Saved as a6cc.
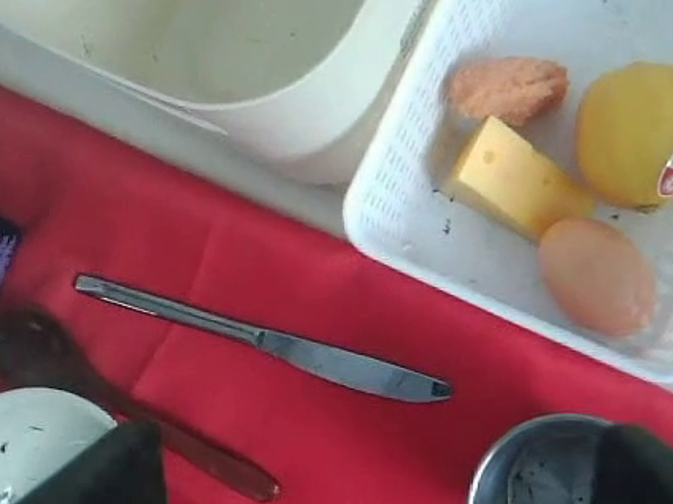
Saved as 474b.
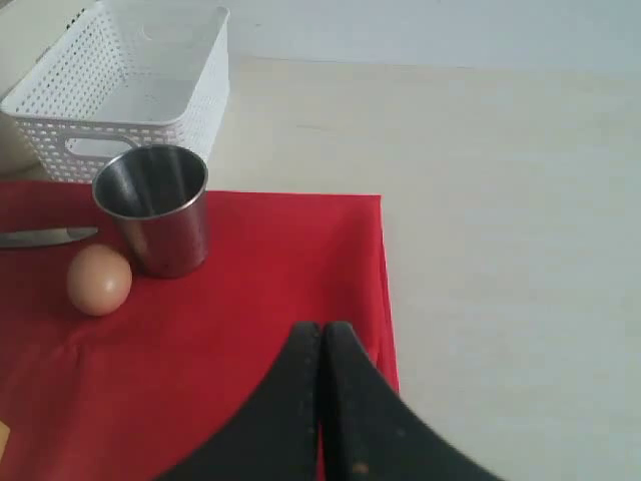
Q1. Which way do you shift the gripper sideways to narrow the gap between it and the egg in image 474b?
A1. left

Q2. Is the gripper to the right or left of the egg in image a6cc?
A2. left

